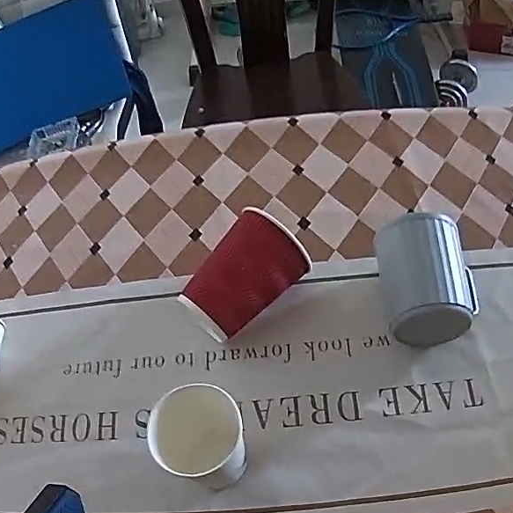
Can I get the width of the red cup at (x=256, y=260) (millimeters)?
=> 75
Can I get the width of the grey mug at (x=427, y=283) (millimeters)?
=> 84
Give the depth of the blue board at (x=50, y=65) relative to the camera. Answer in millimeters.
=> 1066
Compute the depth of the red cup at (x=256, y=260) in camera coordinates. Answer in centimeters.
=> 49.2
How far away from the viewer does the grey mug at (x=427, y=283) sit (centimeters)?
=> 46.5
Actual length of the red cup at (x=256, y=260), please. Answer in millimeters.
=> 115
